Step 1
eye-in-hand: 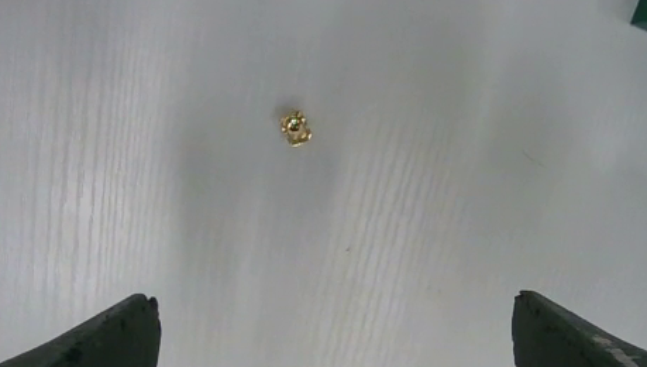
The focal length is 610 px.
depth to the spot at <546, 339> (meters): 0.120
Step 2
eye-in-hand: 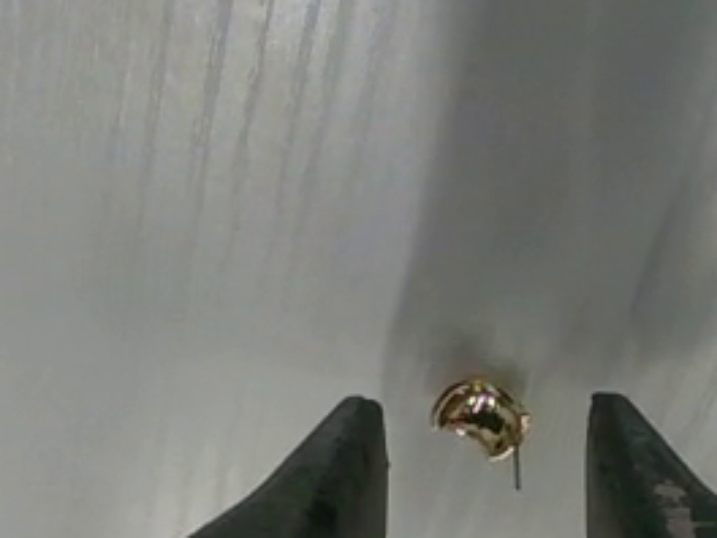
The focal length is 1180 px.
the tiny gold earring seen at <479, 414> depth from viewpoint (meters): 0.155
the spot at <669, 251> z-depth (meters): 0.143
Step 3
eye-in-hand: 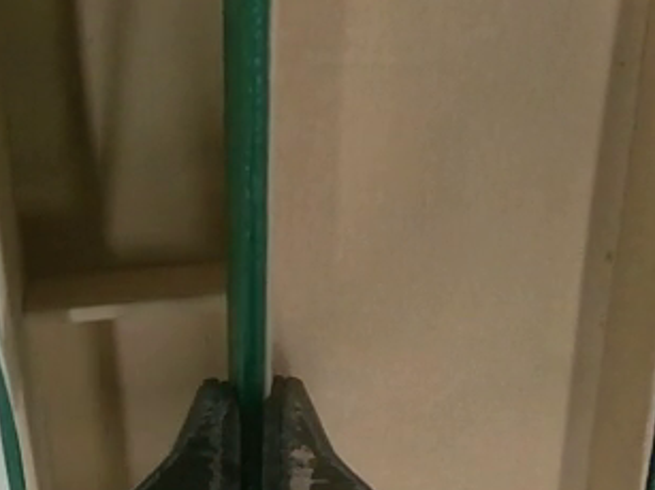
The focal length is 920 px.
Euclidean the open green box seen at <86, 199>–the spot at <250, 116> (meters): 0.093
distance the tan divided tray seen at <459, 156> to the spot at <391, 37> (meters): 0.020
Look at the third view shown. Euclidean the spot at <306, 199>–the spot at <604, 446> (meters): 0.066
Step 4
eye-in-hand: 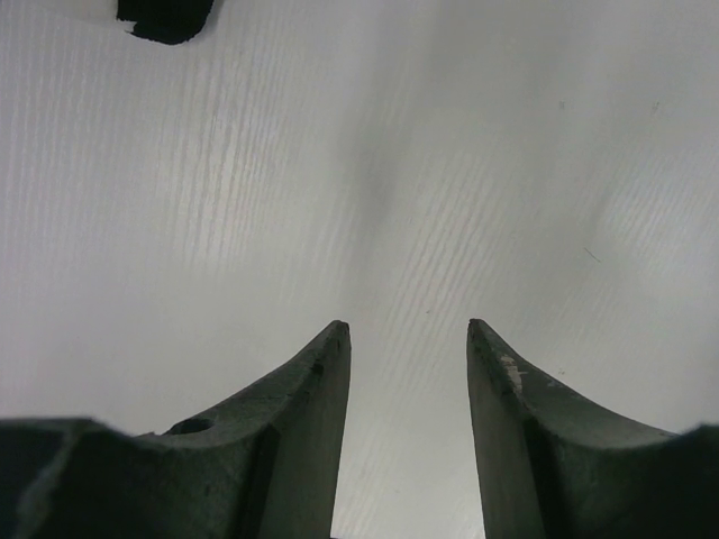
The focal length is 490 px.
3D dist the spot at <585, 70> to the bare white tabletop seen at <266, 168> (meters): 0.139
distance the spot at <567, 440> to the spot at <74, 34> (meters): 0.211
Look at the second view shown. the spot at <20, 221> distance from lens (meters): 0.158
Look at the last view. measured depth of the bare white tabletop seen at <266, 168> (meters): 0.207
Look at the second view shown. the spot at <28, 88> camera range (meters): 0.149
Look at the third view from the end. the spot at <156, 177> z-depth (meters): 0.151
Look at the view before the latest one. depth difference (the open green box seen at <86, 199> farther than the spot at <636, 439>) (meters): 0.060
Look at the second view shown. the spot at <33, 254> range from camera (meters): 0.159
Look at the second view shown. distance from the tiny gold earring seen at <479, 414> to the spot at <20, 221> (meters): 0.065
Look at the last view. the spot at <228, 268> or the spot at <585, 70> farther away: spot at <228, 268>
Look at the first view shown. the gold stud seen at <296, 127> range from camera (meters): 0.231
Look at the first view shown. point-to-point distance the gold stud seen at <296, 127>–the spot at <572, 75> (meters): 0.114
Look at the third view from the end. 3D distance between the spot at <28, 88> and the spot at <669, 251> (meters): 0.081
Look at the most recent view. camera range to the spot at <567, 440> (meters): 0.058
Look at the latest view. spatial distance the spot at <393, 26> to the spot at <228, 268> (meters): 0.123
